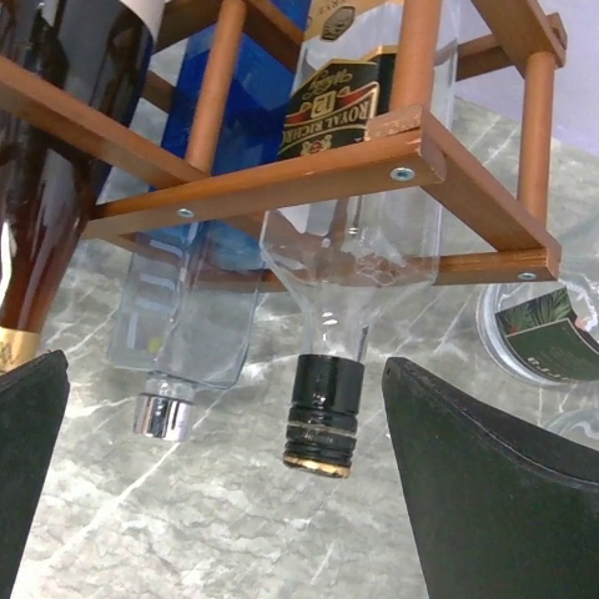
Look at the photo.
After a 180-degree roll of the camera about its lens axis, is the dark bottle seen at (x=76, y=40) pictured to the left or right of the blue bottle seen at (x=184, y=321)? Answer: Right.
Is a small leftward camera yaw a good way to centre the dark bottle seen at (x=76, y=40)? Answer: Yes.
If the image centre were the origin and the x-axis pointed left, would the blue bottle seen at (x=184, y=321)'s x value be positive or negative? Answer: Positive.
